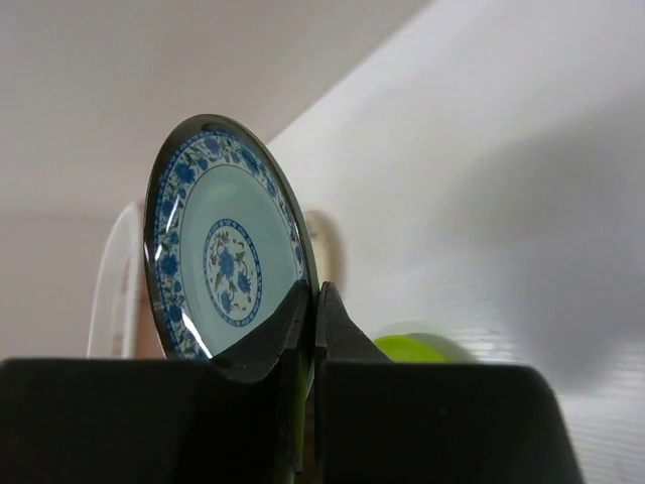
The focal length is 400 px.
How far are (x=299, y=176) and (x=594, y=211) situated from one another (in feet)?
1.110

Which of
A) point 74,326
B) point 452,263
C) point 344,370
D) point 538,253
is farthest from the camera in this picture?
point 74,326

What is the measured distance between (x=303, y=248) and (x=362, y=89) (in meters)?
0.324

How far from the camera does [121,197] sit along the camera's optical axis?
2.552 feet

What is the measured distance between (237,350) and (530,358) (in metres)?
0.218

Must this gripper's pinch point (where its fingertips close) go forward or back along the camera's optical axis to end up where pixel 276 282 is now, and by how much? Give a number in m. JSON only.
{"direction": "forward", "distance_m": 0.019}

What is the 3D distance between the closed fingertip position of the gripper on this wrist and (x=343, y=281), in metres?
0.248

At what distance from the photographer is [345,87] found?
444mm

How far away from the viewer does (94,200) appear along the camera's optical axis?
0.793 m

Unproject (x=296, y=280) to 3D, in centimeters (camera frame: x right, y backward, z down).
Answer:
(-1.2, -14.1, 1.5)

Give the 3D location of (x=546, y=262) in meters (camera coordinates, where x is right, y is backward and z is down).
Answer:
(0.131, -0.240, 0.014)

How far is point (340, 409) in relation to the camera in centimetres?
3.1

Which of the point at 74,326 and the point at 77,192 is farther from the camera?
the point at 74,326

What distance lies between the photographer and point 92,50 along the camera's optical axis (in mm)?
394

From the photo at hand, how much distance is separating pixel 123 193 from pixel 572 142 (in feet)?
2.489

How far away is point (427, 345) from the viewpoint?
29.7 centimetres

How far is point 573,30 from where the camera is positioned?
24.6 centimetres

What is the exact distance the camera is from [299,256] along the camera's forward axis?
147 millimetres

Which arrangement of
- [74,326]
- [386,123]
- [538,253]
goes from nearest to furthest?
[538,253], [386,123], [74,326]

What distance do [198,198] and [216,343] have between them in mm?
76

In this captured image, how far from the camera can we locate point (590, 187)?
0.741 feet

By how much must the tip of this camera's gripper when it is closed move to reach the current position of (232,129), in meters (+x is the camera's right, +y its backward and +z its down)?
(-0.035, -0.013, -0.064)

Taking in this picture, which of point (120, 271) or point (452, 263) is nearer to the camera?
point (452, 263)

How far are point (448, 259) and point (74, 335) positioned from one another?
815 millimetres

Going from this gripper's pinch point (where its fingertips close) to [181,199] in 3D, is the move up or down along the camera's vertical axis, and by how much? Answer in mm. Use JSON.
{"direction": "up", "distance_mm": 40}

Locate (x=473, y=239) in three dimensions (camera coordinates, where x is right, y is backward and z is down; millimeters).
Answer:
(102, -284, 0)
